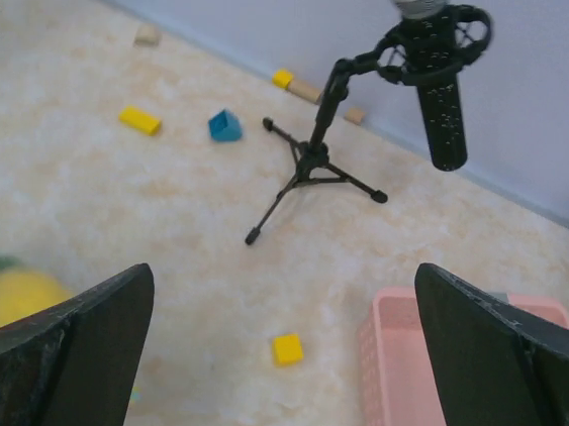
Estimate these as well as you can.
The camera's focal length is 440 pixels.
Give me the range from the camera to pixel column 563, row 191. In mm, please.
604 mm
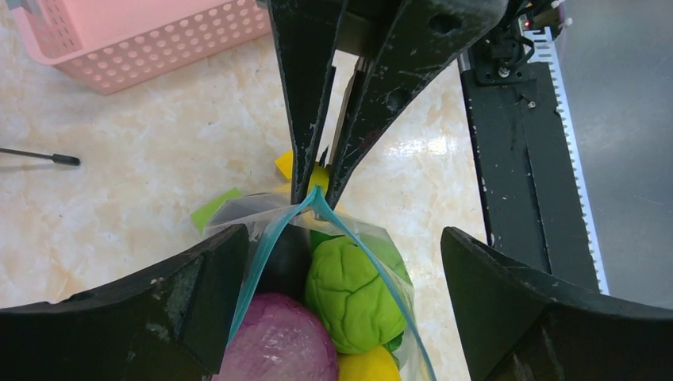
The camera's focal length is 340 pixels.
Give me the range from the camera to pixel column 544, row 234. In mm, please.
394 mm
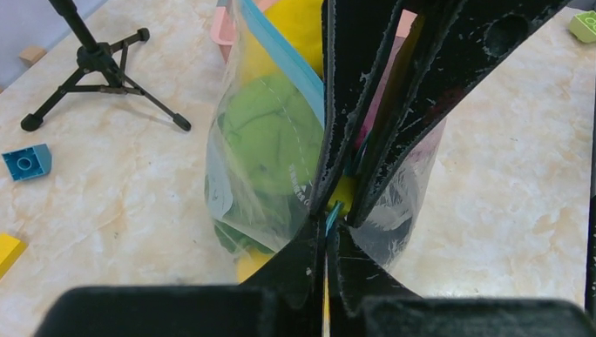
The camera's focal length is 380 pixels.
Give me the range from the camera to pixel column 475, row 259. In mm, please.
348 mm
